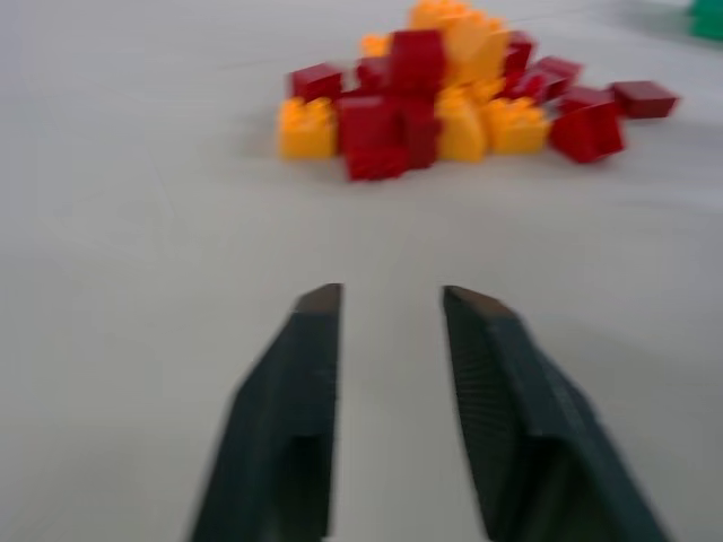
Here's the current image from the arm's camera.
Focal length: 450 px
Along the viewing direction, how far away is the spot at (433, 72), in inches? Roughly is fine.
The spot at (433, 72) sits about 9 inches away.
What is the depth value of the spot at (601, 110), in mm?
About 250 millimetres.
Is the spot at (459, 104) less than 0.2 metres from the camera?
no
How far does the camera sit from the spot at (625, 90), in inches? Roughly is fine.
I'd say 12 inches.
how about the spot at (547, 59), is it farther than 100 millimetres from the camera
yes
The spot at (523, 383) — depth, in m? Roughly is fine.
It's 0.06 metres away.
